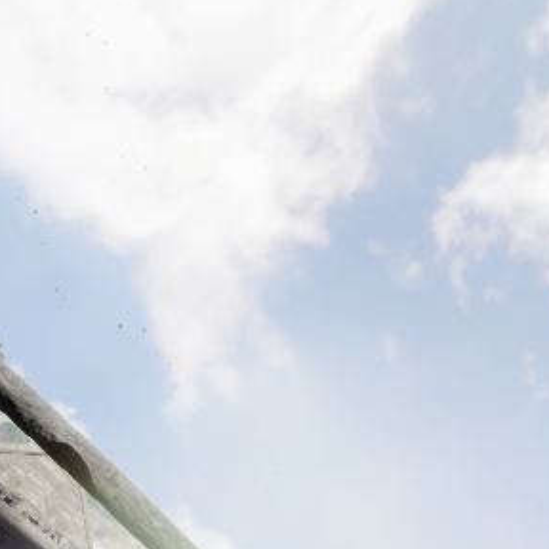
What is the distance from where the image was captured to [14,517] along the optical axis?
2009 cm

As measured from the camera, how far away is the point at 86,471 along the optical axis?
23.5 ft

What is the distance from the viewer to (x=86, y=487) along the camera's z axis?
721 cm

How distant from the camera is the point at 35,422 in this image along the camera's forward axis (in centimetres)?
702

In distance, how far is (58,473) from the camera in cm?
2442
